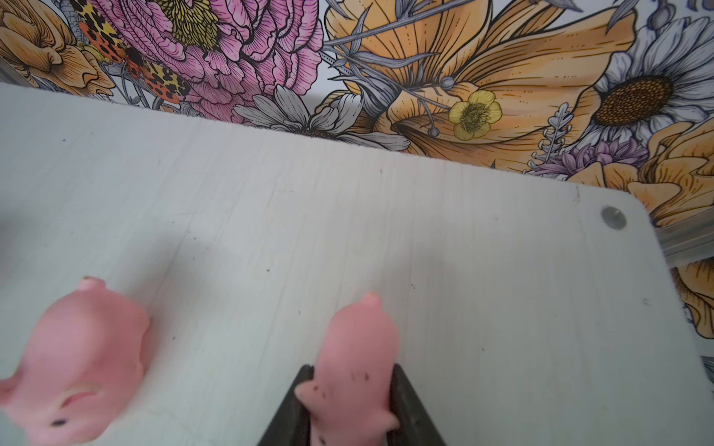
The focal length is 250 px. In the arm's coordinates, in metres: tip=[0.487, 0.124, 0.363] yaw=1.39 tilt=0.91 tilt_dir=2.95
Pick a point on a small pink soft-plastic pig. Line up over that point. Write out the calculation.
Small pink soft-plastic pig: pixel (73, 384)
Where the gripper would land: (347, 378)
Error right in the picture ≈ -0.084 m
Error up in the picture ≈ 0.000 m
Picture right, in the arm's axes = (cos(yaw), sin(yaw)) = (cos(1.39), sin(1.39)) = (0.180, 0.984)
Picture up, in the arm's axes = (-sin(yaw), cos(yaw)) = (-0.984, 0.180)
Move = error right × picture right + error up × picture up = -0.084 × (0.180, 0.984) + 0.000 × (-0.984, 0.180) = (-0.015, -0.083) m
Target = tip + move = (0.487, 0.124) + (-0.015, -0.083) = (0.472, 0.041) m
Length of the move = √((-0.015)² + (-0.083)²) = 0.084 m
Lined up before moving (within 0.02 m)? 0.084 ≥ 0.02, so no
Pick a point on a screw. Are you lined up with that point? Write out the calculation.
Screw: pixel (613, 216)
Where the gripper would land: (347, 378)
Error right in the picture ≈ 0.144 m
Error up in the picture ≈ 0.072 m
Picture right, in the arm's axes = (cos(yaw), sin(yaw)) = (cos(1.39), sin(1.39)) = (0.180, 0.984)
Picture up, in the arm's axes = (-sin(yaw), cos(yaw)) = (-0.984, 0.180)
Move = error right × picture right + error up × picture up = 0.144 × (0.180, 0.984) + 0.072 × (-0.984, 0.180) = (-0.045, 0.155) m
Target = tip + move = (0.487, 0.124) + (-0.045, 0.155) = (0.442, 0.279) m
Length of the move = √((-0.045)² + 0.155²) = 0.161 m
Lined up (within 0.02 m)? 0.161 ≥ 0.02, so no
